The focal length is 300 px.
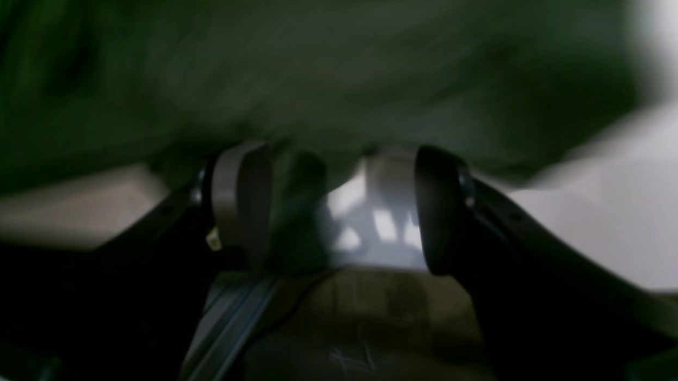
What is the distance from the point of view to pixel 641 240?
0.166m

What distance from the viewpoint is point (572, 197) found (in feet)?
0.530

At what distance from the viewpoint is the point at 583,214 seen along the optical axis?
167mm

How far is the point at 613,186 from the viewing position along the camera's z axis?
0.159 m

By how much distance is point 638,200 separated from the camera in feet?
0.522

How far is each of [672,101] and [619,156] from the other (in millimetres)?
31

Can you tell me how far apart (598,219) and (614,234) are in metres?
0.014

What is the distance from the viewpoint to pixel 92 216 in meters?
0.211

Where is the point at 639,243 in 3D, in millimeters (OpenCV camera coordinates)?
(172, 31, 167)

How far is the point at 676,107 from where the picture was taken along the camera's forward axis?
130 millimetres

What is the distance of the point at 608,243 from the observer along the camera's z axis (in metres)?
0.170

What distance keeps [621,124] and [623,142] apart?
14mm

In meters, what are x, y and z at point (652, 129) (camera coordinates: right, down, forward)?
(0.149, -0.029, 0.139)

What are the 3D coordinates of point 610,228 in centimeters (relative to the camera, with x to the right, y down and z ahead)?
(15.4, 2.1, 16.7)

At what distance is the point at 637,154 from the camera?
5.95 inches

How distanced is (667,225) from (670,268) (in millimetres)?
29
